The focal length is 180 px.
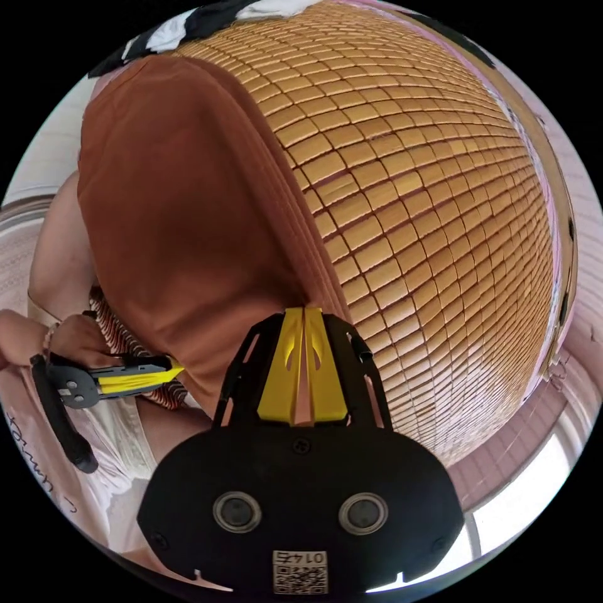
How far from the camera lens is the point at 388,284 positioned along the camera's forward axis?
180mm

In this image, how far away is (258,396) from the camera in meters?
0.064

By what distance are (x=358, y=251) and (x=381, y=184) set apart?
0.079 metres

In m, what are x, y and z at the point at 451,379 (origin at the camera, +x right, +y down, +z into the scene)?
(0.261, 0.124, 0.226)

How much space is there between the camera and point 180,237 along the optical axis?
0.458ft

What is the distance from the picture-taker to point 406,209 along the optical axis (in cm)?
15.6

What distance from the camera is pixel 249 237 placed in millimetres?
144

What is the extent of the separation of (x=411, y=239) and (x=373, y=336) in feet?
0.399

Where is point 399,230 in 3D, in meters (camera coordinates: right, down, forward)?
(0.106, -0.083, 0.162)

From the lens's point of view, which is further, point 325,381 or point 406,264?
point 406,264

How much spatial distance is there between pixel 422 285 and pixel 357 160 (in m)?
0.157

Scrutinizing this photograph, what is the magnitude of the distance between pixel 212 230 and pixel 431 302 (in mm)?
257

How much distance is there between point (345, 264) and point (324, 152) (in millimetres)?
119

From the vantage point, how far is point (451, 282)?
0.180 m

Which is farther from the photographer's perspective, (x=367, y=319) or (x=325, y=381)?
(x=367, y=319)

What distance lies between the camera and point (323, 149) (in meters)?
0.133

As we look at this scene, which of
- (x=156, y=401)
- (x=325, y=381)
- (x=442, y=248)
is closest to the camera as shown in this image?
(x=325, y=381)

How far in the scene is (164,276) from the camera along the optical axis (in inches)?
6.00

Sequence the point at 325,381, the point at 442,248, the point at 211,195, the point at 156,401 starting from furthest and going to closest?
1. the point at 156,401
2. the point at 442,248
3. the point at 211,195
4. the point at 325,381

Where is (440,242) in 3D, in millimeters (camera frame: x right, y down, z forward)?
(167, -79, 165)

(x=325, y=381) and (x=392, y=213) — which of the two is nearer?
(x=325, y=381)

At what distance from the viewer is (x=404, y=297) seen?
18.4 centimetres

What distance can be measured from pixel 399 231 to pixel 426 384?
23.4cm
